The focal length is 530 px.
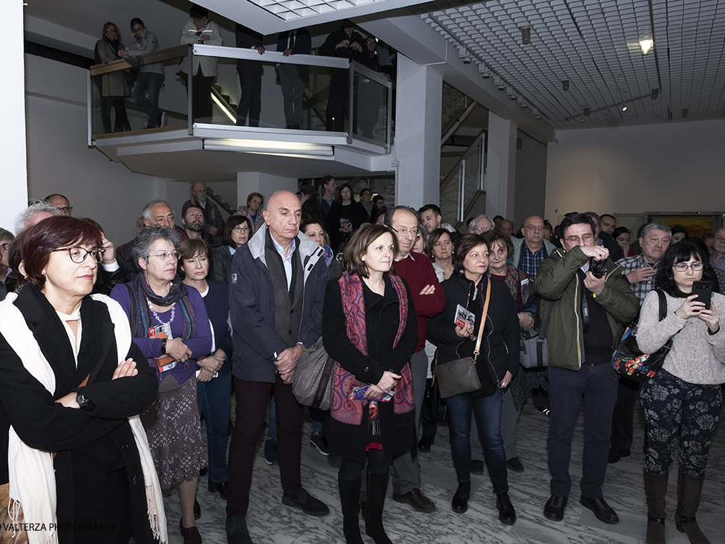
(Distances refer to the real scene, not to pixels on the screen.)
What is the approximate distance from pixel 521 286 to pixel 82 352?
3.28 metres

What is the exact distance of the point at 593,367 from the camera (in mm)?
3049

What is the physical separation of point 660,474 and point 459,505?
3.61 feet

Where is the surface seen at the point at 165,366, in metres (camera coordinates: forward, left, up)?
(2.61, 0.97, -0.47)

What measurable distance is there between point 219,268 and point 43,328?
3033 millimetres

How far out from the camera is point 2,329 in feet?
4.94

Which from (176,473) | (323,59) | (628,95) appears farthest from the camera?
(628,95)

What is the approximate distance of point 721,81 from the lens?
9348mm

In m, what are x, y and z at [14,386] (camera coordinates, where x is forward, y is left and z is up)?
(1.48, 0.98, -0.32)

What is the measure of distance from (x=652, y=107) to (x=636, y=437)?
911cm

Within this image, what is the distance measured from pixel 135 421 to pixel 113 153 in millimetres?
8668

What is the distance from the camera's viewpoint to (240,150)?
25.8 ft

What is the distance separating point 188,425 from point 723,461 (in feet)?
12.6

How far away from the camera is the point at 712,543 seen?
2.92 metres

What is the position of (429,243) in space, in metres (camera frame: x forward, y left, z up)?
(4.08, -0.51, 0.22)

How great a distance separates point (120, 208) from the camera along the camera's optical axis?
11118mm

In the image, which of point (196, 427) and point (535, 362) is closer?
point (196, 427)

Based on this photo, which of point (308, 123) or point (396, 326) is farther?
point (308, 123)

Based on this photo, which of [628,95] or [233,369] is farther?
[628,95]

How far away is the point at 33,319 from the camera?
1559 millimetres

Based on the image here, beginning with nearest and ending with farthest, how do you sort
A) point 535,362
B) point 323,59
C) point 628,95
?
point 535,362 → point 323,59 → point 628,95

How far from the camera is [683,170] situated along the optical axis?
12.6m

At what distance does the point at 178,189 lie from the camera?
12145 mm
